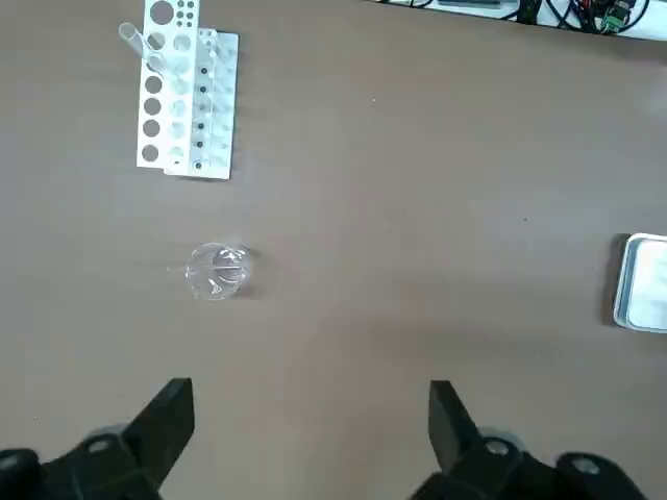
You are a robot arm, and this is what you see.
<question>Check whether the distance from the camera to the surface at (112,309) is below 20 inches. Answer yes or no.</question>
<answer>No</answer>
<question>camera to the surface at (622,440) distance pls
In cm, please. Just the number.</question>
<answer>66.3</answer>
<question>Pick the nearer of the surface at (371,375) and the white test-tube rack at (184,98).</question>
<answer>white test-tube rack at (184,98)</answer>
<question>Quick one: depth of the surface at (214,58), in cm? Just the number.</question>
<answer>60.2</answer>
